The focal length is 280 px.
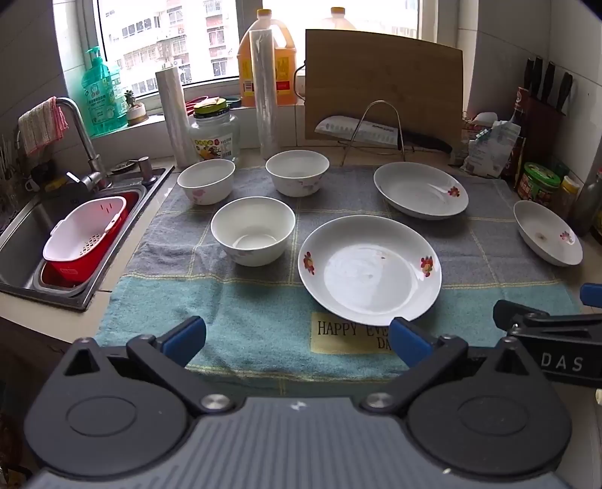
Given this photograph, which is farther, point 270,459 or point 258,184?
point 258,184

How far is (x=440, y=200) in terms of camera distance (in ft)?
1.577

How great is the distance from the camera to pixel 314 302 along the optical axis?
0.336 metres

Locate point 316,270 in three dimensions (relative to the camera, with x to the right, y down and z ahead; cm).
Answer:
(2.4, 2.3, 36.0)

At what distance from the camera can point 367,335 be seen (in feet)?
0.986

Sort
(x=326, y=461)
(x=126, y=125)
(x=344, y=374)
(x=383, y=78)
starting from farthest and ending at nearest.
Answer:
1. (x=126, y=125)
2. (x=383, y=78)
3. (x=344, y=374)
4. (x=326, y=461)

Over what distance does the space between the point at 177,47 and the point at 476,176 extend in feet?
2.912

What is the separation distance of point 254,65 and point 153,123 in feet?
1.089

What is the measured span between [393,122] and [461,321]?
42.4 centimetres

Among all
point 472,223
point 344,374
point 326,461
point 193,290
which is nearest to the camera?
point 326,461

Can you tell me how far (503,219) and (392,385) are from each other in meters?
0.545

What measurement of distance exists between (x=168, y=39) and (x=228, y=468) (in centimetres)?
93.9

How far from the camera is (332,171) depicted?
1.840 feet

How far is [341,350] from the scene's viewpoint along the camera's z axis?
289 millimetres

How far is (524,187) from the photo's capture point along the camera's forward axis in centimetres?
47.9

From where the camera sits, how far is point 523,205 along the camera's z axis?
43.0 centimetres

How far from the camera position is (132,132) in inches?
24.68

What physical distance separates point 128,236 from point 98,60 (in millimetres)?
608

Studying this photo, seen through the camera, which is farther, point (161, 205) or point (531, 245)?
point (161, 205)

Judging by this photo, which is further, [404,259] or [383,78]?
[383,78]

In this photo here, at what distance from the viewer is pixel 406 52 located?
45.1 cm

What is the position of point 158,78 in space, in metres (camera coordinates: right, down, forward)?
(-0.307, -0.384, 0.472)

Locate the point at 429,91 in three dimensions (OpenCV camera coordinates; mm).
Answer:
(283, -350, 485)
